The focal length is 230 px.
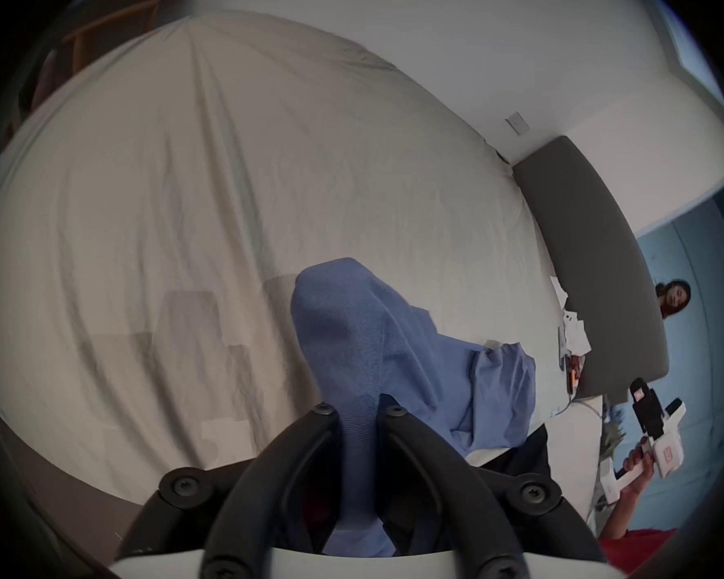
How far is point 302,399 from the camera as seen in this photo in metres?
0.195

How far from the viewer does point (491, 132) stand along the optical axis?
1.078m

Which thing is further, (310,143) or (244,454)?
(310,143)

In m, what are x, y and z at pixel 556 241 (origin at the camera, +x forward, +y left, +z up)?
(0.938, -1.037, 0.262)

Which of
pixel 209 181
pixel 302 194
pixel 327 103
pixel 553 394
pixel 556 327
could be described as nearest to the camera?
pixel 209 181

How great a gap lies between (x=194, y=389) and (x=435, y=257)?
36.7 cm

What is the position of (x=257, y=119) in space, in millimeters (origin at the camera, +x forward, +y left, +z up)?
(273, 162, 263)

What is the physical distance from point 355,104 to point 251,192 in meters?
0.402

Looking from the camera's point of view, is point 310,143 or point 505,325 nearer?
point 310,143

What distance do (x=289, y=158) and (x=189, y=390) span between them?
0.987 ft

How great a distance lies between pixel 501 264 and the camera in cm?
52.1

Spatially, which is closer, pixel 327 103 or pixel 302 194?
pixel 302 194

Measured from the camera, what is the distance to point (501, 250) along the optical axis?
55.2 cm

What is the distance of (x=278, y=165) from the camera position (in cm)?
26.5

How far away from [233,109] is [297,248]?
0.272m

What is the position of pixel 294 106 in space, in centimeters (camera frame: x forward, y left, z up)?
(32.5, 12.4, 33.3)

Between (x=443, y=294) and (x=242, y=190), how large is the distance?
314 mm

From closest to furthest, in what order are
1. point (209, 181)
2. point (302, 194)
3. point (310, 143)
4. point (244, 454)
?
point (244, 454), point (209, 181), point (302, 194), point (310, 143)

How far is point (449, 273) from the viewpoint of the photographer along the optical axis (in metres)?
0.376

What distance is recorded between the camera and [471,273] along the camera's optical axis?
1.376 ft

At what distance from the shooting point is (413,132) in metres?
0.531

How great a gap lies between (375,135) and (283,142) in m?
0.222

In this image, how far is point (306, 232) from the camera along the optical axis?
0.256 meters
